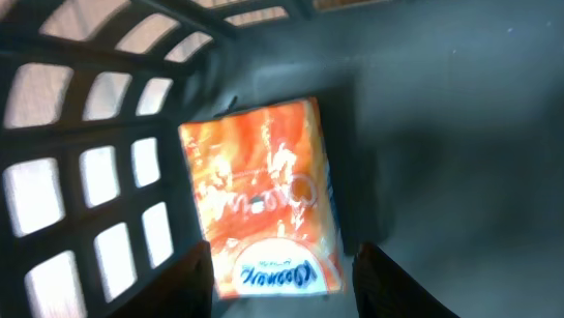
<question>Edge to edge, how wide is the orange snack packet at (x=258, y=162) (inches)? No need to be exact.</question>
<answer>~2 in</answer>
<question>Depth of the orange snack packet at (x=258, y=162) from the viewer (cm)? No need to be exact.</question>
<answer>~12 cm</answer>
